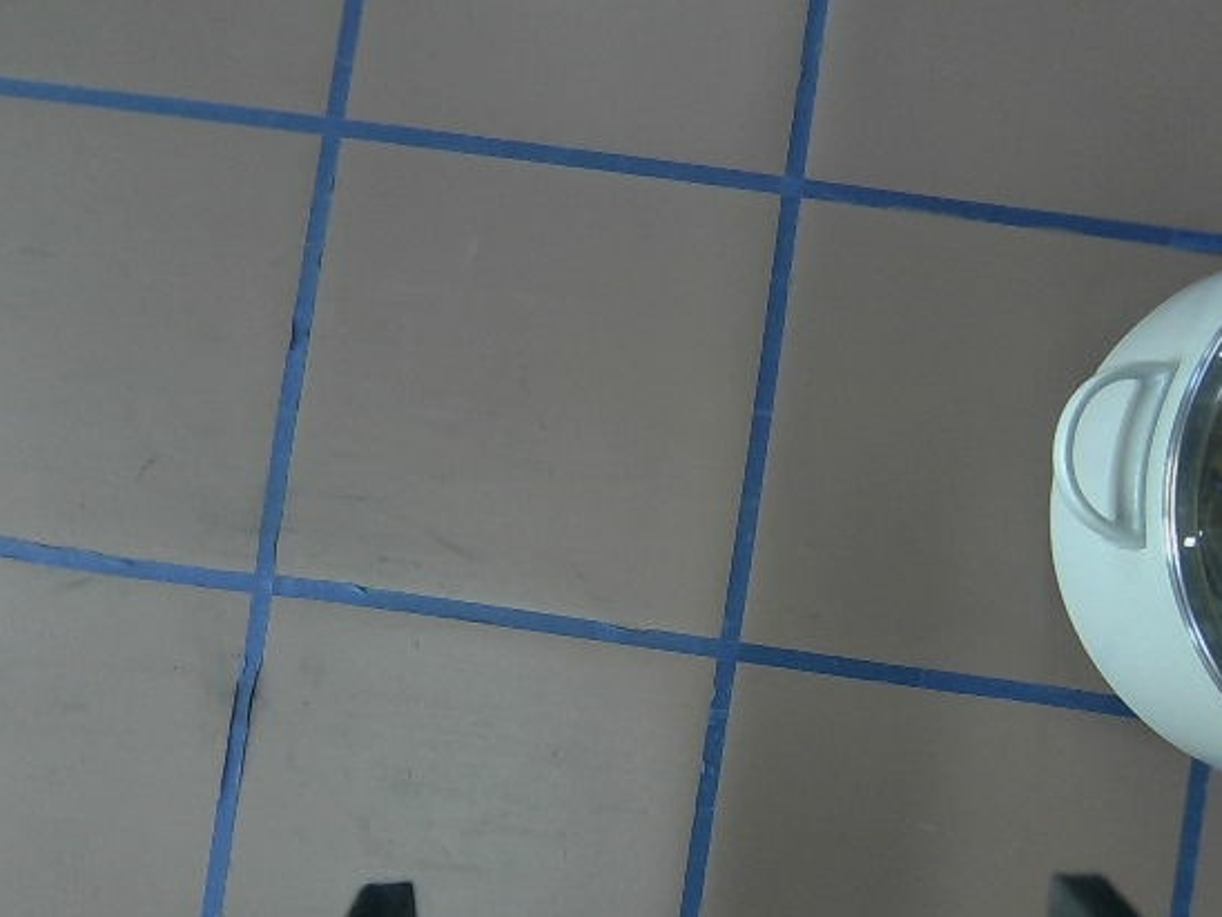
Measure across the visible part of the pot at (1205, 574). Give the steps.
Physical span ≈ 20.5 cm
Edges: (1200, 282), (1200, 757)
Span in the image = 757 - 282 = 475 px
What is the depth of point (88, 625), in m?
0.531
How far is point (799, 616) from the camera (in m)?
0.520
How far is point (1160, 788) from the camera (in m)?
0.512
